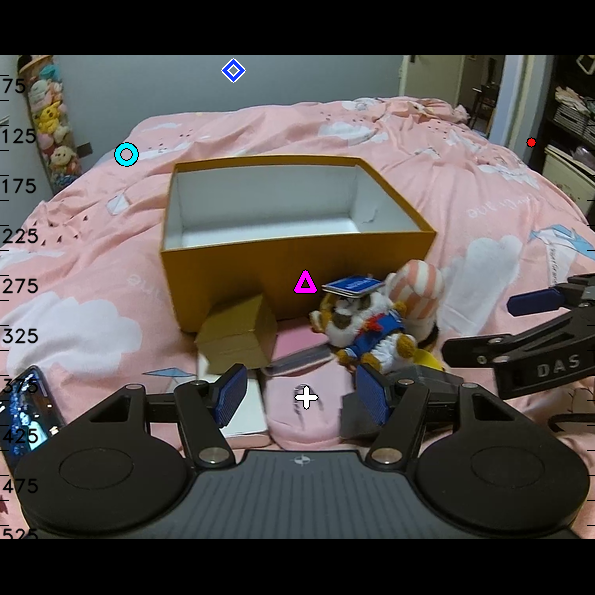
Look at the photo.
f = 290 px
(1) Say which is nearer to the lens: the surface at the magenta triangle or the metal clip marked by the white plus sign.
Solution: the metal clip marked by the white plus sign
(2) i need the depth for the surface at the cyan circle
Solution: approx. 69.3 centimetres
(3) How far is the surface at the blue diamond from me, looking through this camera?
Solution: approx. 146.4 centimetres
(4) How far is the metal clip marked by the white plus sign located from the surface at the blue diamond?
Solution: approx. 202.7 centimetres
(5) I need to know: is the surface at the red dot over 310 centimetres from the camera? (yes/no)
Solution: no
